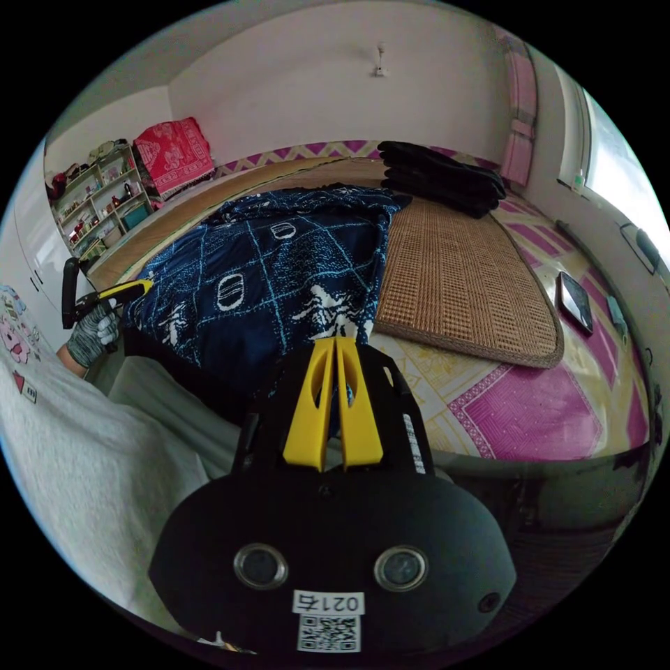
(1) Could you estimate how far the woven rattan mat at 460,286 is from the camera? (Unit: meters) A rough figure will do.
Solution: 0.30
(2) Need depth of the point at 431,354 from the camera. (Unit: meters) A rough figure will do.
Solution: 0.24
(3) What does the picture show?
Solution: A yellow-fingered gripper is held over a patterned dark blue cloth spread out on the floor of a room.
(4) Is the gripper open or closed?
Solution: The gripper in the foreground looks closed, with its yellow fingers together.
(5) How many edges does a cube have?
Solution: A cube has 12 edges.
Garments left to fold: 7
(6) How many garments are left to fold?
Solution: There are 7 garments left to fold.
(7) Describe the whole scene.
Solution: A fisheye view shows a room with white walls and a patterned pink and cream floor, with a brown woven mat on it. A dark blue patterned cloth is spread out in front of a person in a light top, with a stack of dark fabric beyond it. Shelves full of small items stand at the left, and a bright window with a pink curtain is at the right.
